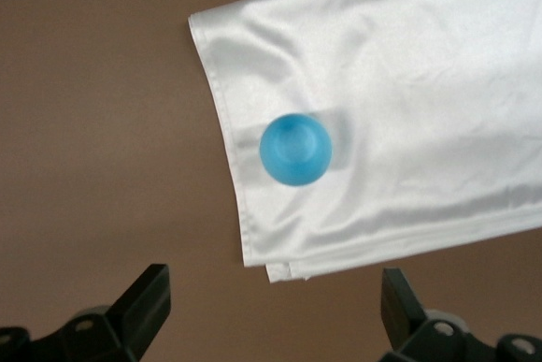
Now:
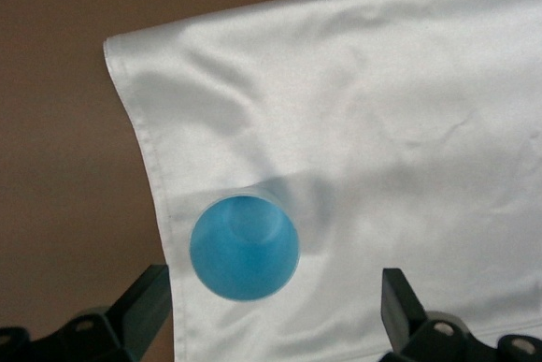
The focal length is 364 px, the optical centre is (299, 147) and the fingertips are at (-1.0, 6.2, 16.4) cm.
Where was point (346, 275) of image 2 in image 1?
[364, 184]
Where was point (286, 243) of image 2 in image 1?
[320, 160]
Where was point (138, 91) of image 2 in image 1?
[213, 52]
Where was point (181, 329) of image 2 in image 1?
[245, 226]
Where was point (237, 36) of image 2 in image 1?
[281, 10]
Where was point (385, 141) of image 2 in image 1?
[390, 84]
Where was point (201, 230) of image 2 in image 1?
[258, 153]
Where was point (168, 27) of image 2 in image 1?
[233, 5]
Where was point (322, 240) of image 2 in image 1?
[346, 159]
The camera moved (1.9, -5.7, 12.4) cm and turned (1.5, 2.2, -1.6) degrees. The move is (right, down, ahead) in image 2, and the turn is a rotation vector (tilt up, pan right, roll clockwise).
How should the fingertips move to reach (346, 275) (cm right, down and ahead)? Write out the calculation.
Same point in image 1: (364, 184)
Lens distortion: small
Corrected for the turn = (364, 184) rotated by (-1.5, -2.2, 1.6) degrees = (349, 195)
Parallax in y = 195 − 275 = -80 px
Pixels from centre = 195 − 147 = 48 px
Depth = (focal length × move down − pixels from centre × move ahead) ÷ parallax = (364 × (-5.7) − 48 × 12.4) ÷ (-80) = (-2074.8 − 595.2) ÷ (-80) = -2670 ÷ (-80) = 33.4 cm
Right of the camera = (x − centre x) × depth ÷ focal length = (346 − 299) × 33.4 ÷ 364 = 4.3 cm
Down from the camera = (y − centre y) × depth ÷ focal length = (275 − 147) × 33.4 ÷ 364 = 11.7 cm
From the fingertips = (right, down, depth) − fingertips = (4.3, 11.7, 33.4) − (-1.0, 6.2, 16.4) = (5.3, 5.5, 17.0) cm
Between the fingers? no
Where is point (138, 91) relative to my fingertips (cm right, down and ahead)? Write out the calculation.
Same point in image 1: (213, 52)
Lens distortion: small
Corrected for the turn = (213, 52) rotated by (-1.5, -2.2, 1.6) degrees = (201, 59)
Parallax in x = 201 − 138 = 63 px
Pixels from centre = 201 − 299 = -98 px
Depth = (focal length × move right − pixels from centre × move ahead) ÷ parallax = (364 × 1.9 − (-98) × 12.4) ÷ 63 = (691.6 − (-1215.2)) ÷ 63 = 1906.8 ÷ 63 = 30.3 cm
Right of the camera = (x − centre x) × depth ÷ focal length = (138 − 299) × 30.3 ÷ 364 = -13.4 cm
Down from the camera = (y − centre y) × depth ÷ focal length = (91 − 147) × 30.3 ÷ 364 = -4.7 cm
From the fingertips = (right, down, depth) − fingertips = (-13.4, -4.7, 30.3) − (-1.0, 6.2, 16.4) = (-12.4, -10.9, 13.9) cm
Between the fingers? no
